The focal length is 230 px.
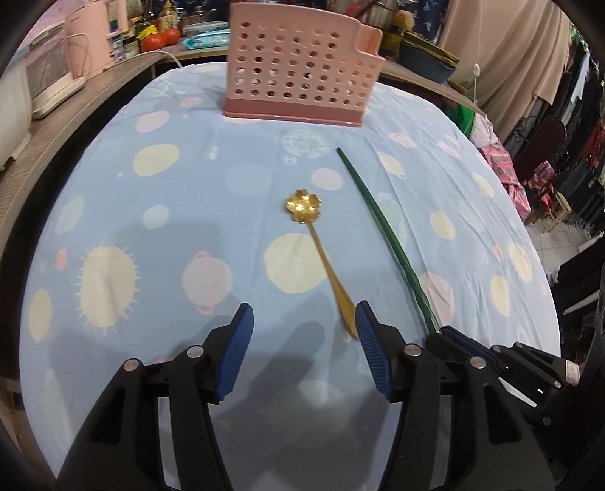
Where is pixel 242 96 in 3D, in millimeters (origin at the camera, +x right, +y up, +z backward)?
(-70, 172, -222)

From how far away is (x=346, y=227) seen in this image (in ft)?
0.600

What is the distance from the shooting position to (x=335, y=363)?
0.419 feet

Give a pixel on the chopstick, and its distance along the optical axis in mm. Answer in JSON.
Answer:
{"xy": [389, 234], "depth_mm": 185}

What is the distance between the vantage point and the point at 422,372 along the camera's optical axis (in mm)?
61

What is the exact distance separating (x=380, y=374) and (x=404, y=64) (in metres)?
0.945

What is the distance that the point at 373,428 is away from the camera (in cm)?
10.7

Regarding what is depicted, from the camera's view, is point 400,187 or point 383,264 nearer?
point 383,264

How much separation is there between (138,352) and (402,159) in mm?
316

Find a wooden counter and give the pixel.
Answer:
(56, 125)

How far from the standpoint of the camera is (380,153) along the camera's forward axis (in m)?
0.247

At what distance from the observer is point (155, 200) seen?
16.5 centimetres

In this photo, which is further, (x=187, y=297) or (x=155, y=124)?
(x=155, y=124)

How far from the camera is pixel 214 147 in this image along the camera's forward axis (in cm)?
20.7

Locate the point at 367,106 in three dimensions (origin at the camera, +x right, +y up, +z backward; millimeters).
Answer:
(107, 230, -326)

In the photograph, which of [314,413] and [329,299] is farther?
[329,299]

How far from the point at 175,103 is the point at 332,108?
217mm

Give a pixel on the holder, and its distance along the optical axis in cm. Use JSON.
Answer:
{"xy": [298, 64], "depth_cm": 19.5}

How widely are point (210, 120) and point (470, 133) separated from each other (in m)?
0.993

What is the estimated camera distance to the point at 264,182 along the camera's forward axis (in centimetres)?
19.2
